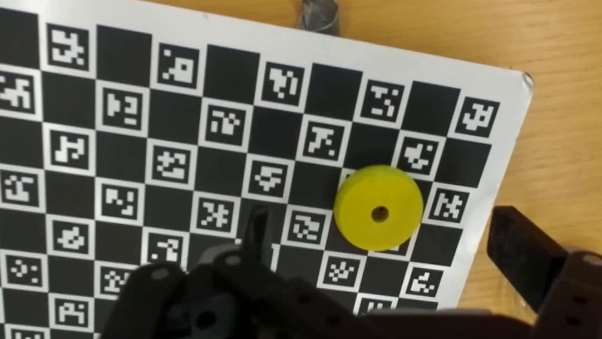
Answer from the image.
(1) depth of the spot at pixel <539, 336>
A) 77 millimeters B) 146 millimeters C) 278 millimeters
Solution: A) 77 millimeters
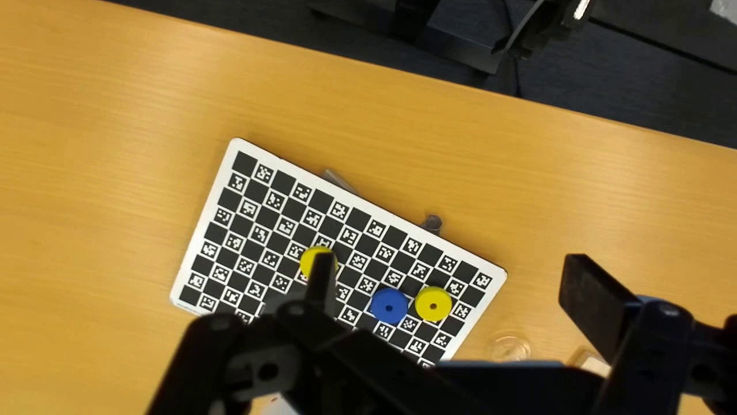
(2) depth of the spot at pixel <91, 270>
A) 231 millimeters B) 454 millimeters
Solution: B) 454 millimeters
